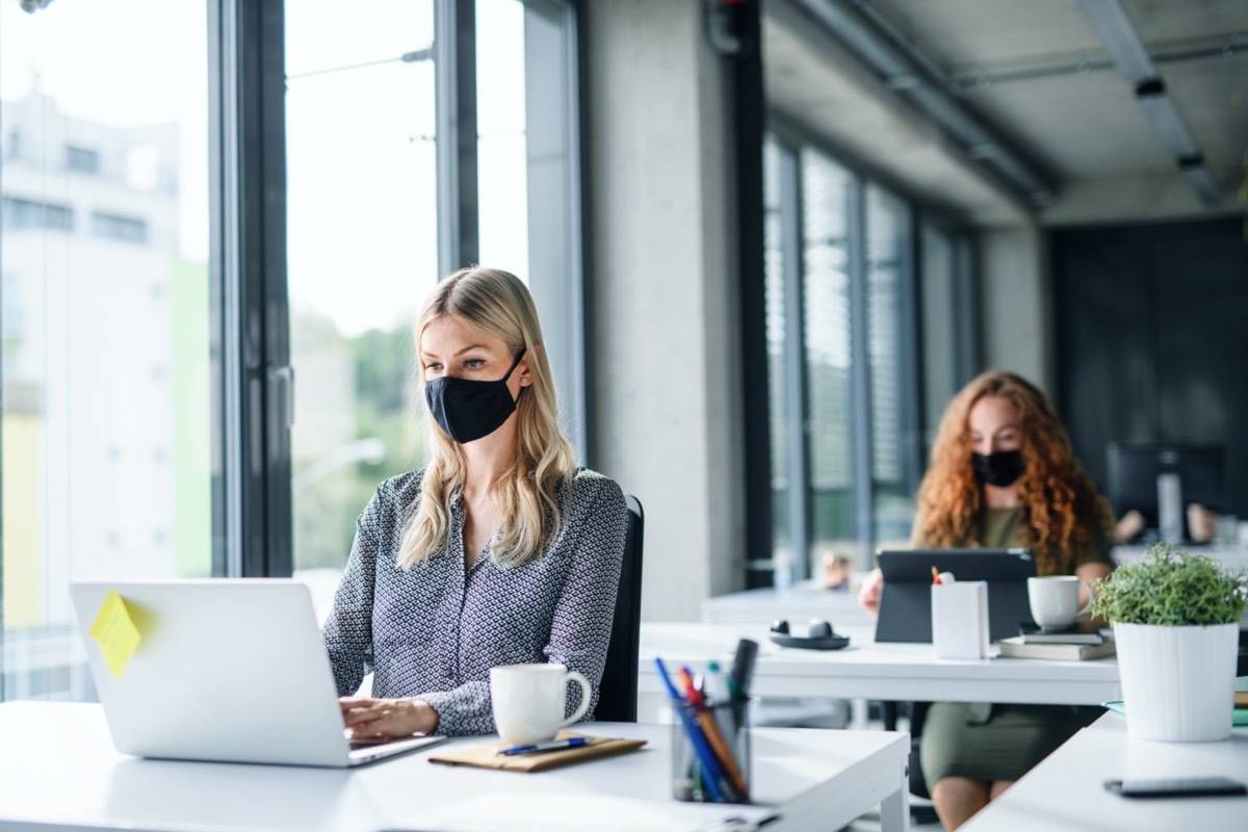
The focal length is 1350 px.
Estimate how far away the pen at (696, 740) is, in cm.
135.4
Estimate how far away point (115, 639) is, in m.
1.628
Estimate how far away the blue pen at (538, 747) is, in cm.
160.4
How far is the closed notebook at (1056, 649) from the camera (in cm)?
235.7
